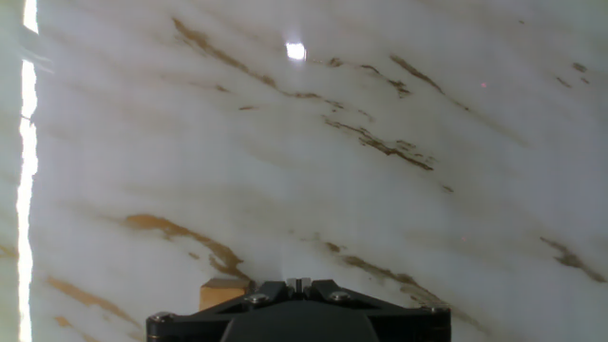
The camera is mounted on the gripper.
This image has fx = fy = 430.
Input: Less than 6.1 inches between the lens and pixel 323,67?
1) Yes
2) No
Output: 2
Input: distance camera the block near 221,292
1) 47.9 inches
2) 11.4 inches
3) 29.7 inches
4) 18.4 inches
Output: 2
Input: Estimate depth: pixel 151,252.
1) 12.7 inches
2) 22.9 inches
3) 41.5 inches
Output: 1
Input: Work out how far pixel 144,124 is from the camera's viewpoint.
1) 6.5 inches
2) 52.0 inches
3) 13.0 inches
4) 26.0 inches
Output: 3
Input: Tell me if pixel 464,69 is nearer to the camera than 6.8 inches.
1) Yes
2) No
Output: 2
